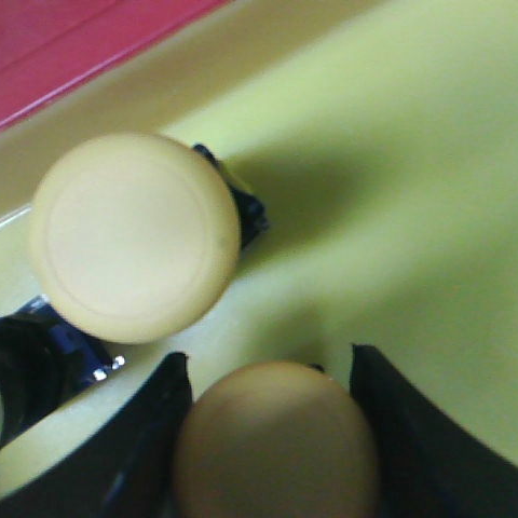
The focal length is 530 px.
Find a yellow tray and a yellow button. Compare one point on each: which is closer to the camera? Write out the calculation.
Yellow tray: pixel (423, 142), depth ≈ 16.7 cm
Yellow button: pixel (135, 221), depth ≈ 9.5 cm
Depths: 9.5 < 16.7
Closer: yellow button
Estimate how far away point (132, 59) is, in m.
0.142
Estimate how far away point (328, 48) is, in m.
0.169
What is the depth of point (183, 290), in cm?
9.4
